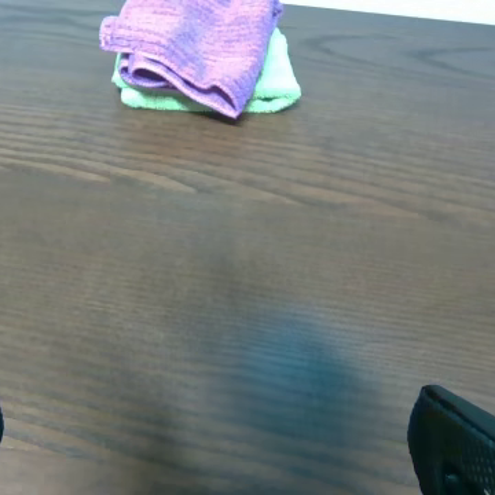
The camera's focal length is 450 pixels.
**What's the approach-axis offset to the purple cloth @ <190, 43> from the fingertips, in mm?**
315

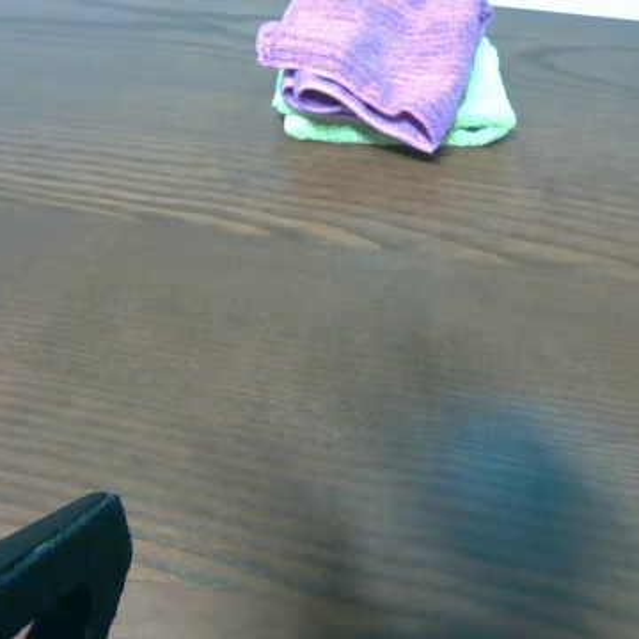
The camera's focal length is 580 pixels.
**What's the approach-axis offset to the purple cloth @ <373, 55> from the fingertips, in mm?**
317

